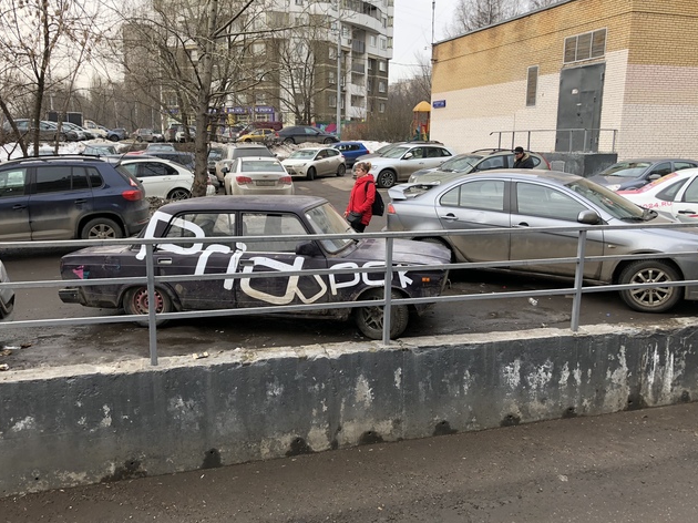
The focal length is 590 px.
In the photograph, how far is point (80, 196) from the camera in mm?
10191

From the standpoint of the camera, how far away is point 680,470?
3866 mm

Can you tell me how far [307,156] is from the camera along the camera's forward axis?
2541 cm

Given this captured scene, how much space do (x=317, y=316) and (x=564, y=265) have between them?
3.07 m

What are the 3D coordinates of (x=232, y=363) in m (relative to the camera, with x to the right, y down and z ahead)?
(-0.77, 0.68, 3.90)

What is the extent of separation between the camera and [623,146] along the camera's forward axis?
2046cm

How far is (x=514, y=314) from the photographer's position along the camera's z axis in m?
6.40

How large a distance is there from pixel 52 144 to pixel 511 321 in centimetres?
2108

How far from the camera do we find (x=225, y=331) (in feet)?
19.1

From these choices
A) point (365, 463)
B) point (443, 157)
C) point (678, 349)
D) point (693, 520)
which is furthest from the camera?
point (443, 157)

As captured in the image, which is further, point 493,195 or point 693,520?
point 493,195

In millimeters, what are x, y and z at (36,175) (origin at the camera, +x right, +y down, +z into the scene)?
(-5354, -1468, 10066)

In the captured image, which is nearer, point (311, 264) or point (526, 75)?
point (311, 264)

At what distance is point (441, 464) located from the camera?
12.9ft

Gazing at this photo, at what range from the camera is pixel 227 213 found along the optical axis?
593 cm

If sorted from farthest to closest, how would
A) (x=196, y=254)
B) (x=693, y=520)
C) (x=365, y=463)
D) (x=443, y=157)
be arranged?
(x=443, y=157), (x=196, y=254), (x=365, y=463), (x=693, y=520)

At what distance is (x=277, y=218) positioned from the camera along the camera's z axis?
231 inches

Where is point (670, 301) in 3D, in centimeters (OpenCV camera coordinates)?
(339, 43, 631)

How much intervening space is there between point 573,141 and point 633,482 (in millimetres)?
20464

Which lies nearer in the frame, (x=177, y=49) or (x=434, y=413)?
(x=434, y=413)

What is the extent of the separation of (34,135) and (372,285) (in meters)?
13.0

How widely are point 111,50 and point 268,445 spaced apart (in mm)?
12063

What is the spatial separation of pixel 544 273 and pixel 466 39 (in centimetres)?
2440
